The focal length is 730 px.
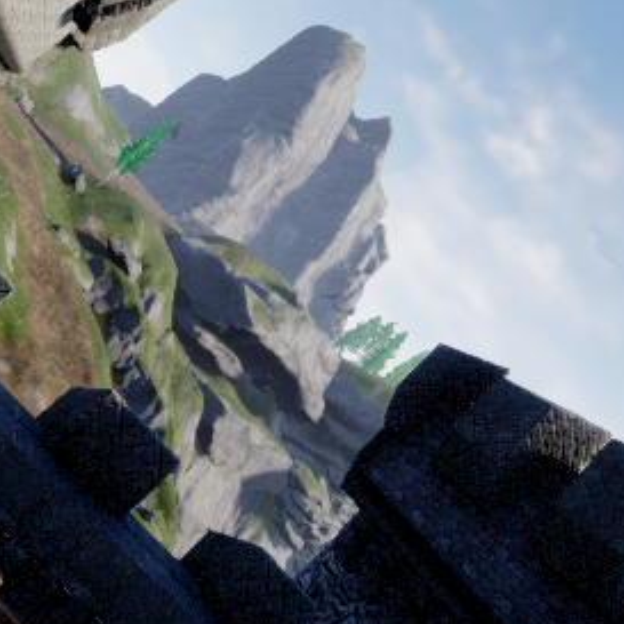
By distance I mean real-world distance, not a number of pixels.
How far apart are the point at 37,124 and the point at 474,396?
6896 cm

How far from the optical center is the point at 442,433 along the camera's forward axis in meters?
13.3

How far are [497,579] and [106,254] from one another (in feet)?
198

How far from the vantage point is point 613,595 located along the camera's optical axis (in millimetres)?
8928

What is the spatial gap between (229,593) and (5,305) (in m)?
36.1

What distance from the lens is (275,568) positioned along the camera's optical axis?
10514 mm

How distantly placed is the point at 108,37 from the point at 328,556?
9.46 metres

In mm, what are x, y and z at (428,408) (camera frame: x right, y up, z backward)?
(2116, -1612, -13860)

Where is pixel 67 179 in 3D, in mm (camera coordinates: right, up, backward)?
(-23922, 13261, -70218)

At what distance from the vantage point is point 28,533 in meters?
8.60

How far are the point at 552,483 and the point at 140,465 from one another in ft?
18.7

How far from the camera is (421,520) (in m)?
12.1

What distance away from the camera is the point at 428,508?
481 inches

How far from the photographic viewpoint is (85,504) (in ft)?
29.4

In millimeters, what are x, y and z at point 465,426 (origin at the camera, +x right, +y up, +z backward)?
(2434, -1697, -12190)

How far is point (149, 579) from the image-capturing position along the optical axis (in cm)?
922

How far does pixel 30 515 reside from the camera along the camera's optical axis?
8.55 metres

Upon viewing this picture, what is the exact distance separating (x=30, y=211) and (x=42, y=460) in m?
48.9
